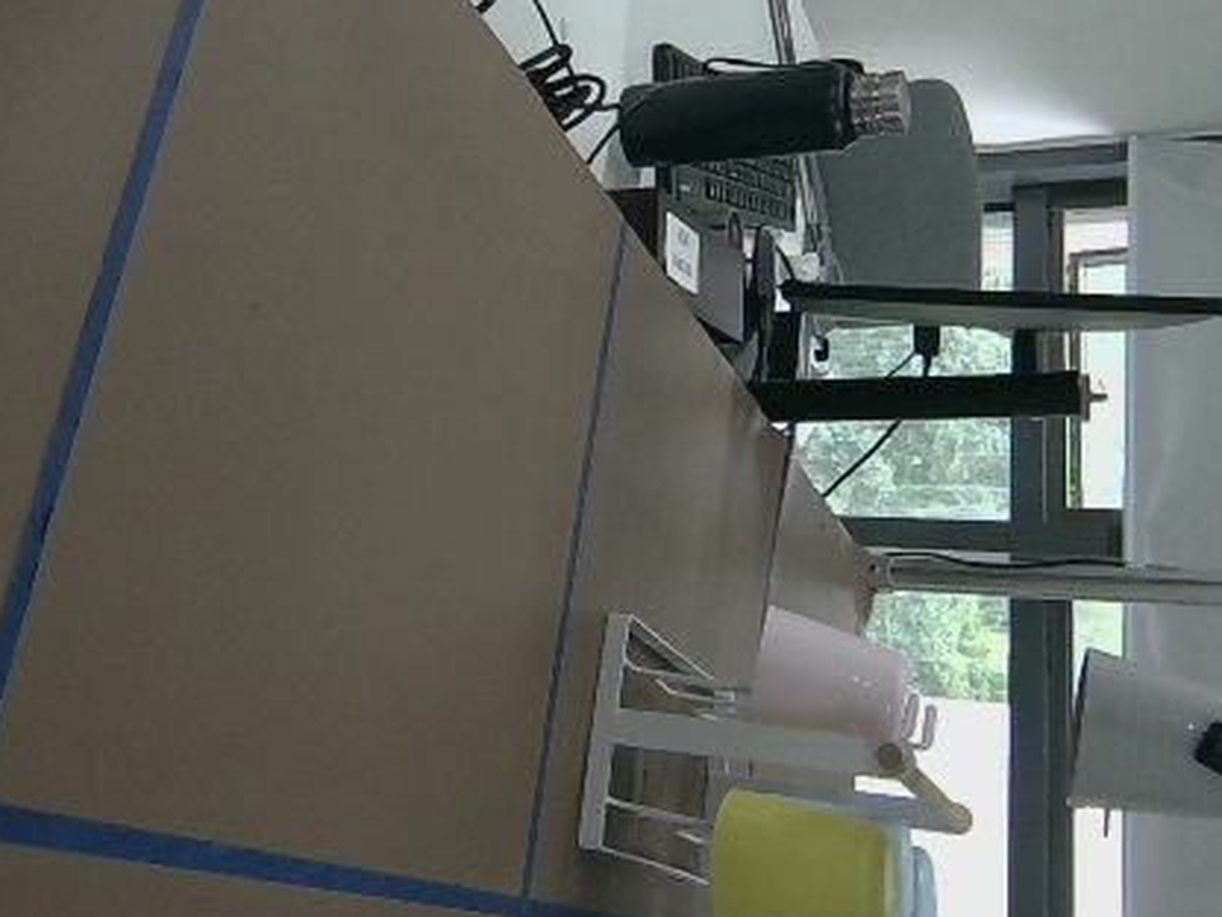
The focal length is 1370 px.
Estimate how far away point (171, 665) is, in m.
0.455
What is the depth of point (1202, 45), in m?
2.592
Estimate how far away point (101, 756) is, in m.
0.423
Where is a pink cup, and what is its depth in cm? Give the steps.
Position in the image: (826, 680)
Endpoints: (759, 662), (909, 693)
Size in pixels = √((909 - 759)² + (693 - 662)²) = 153 px
True size ≈ 8.5 cm
Depth = focal length · true size / size in pixels = 1370 · 8.5 / 153 = 76.1 cm
